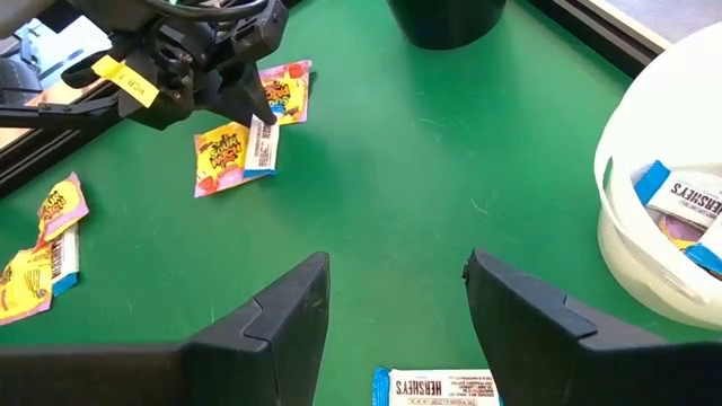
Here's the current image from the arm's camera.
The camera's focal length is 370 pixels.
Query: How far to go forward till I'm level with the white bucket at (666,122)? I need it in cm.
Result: The white bucket at (666,122): 12.4 cm.
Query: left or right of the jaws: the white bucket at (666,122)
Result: Right!
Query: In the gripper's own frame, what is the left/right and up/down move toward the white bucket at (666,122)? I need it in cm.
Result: Go 16.8 cm right and 2.5 cm up.
